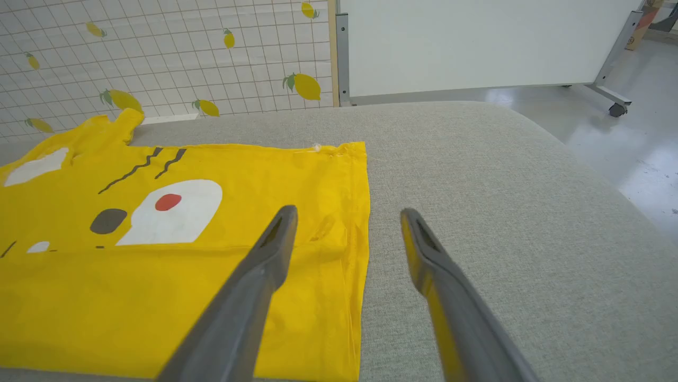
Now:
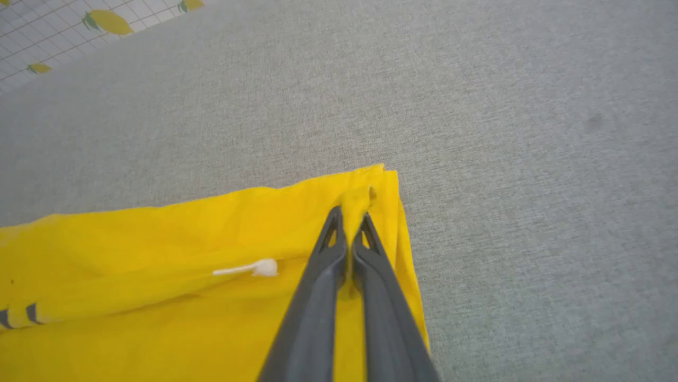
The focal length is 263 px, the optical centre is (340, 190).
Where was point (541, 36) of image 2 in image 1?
[477, 188]
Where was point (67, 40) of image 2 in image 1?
[77, 107]
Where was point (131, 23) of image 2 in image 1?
[144, 107]
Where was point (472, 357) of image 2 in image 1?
out of view
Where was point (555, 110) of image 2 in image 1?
[487, 243]
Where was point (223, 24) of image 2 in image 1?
[240, 136]
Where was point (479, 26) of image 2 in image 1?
[433, 174]
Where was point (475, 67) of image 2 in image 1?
[431, 203]
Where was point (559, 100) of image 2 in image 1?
[490, 236]
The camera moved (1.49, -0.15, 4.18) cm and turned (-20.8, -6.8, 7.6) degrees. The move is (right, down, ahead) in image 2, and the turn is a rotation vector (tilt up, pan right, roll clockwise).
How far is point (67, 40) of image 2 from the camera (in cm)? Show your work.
Same point in image 1: (77, 107)
Lens distortion: too large to triangulate
Depth by eye ≈ 73.3 cm
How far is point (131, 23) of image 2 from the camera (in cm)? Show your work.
Same point in image 1: (144, 107)
Lens distortion: too large to triangulate
Depth by eye ≈ 72.7 cm
